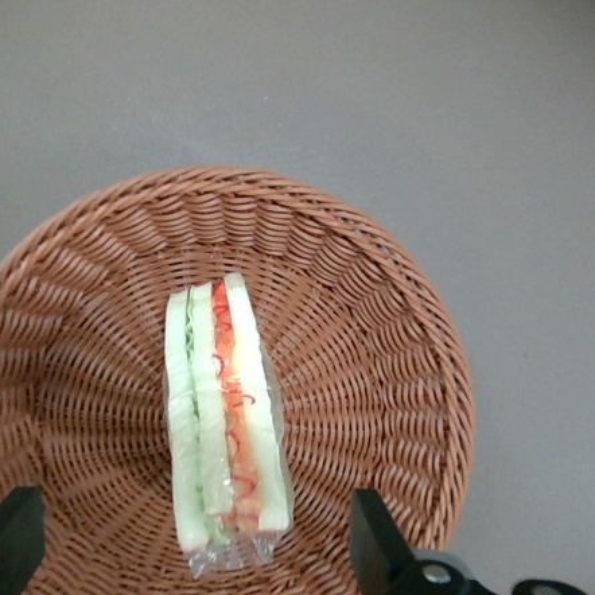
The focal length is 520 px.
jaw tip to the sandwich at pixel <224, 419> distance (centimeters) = 7.6
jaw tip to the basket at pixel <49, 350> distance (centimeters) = 19.3
